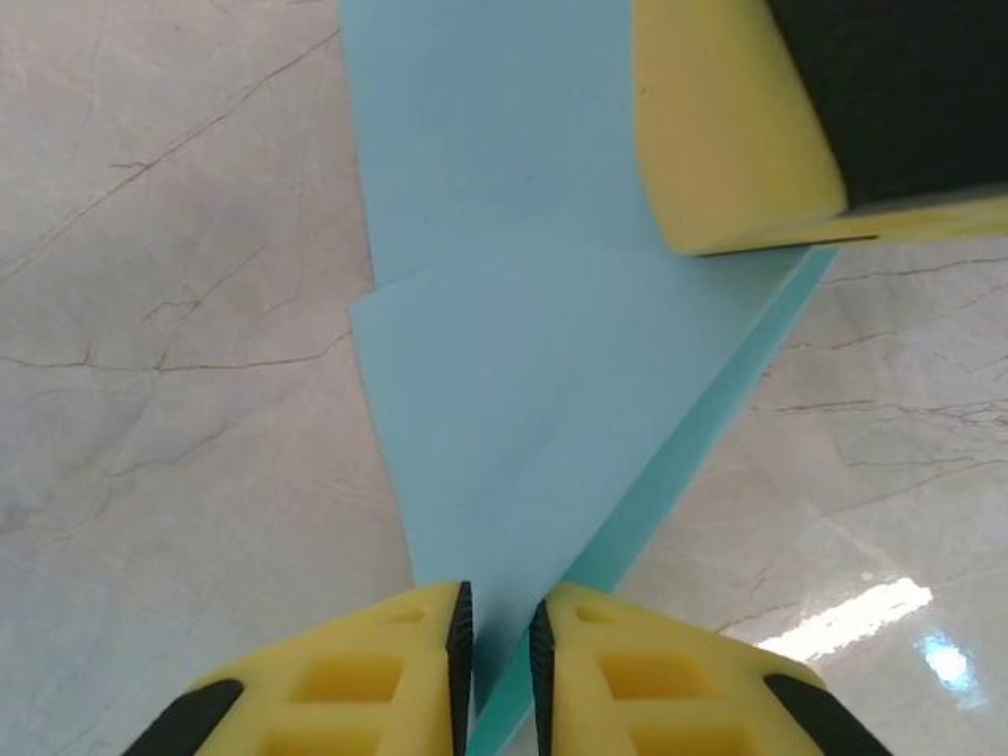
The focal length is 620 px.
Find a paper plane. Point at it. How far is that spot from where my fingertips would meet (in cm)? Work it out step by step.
Where the fingertips would meet: at (500, 614), depth ≈ 9.3 cm
Paper plane: at (536, 394), depth ≈ 10.8 cm
Forward = object depth − fingertip depth = 10.8 − 9.3 = 1.5 cm
Right of the fingertips ≈ 0.6 cm
Down from the fingertips ≈ -3.3 cm
Total distance = √(forward² + right² + down²) = √(1.5² + 0.6² + (-3.3)²) = 3.7 cm
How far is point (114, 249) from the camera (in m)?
0.118
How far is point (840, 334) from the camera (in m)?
0.112
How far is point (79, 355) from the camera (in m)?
0.117
